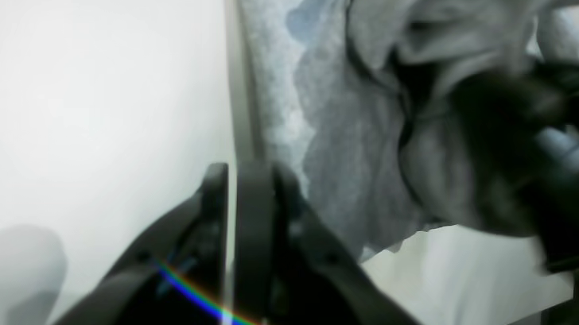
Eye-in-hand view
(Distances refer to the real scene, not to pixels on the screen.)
Q1. Can you estimate how far the point at <223, 38> is from the point at <153, 182>? Roughly is fine. Answer in a sentence.
A1. The Euclidean distance from the point at <153, 182> to the point at <223, 38> measures 8 cm.

Q2. Let me know the depth of the point at <201, 148>. Roughly is fine. Tell me briefly.
A2. The point at <201, 148> is at a depth of 20 cm.

Q3. Which is closer to the camera if you compare the point at <165, 192> and the point at <61, 276>? Answer in a sentence.
A3. The nearer to the camera, of the point at <165, 192> and the point at <61, 276>, is the point at <61, 276>.

Q4. Which has the lower depth value, the point at <157, 9> or the point at <45, 199>? Answer in a sentence.
A4. When the point at <157, 9> and the point at <45, 199> are compared by distance to the camera, the closer is the point at <45, 199>.

Q5. Is the point at <223, 38> or is the point at <153, 182> the farther one from the camera? Answer in a sentence.
A5. When the point at <223, 38> and the point at <153, 182> are compared by camera distance, the farther is the point at <223, 38>.

Q6. Find the real distance, not the image one, between the point at <45, 199> and the point at <201, 148>. Roughly is fine. Answer in a sentence.
A6. The 3D distance between the point at <45, 199> and the point at <201, 148> comes to 7 cm.

Q7. Could you work out the distance between the point at <157, 9> and the point at <61, 276>? Roughly is fine. Answer in a sentence.
A7. The vector from the point at <157, 9> to the point at <61, 276> has a length of 11 cm.

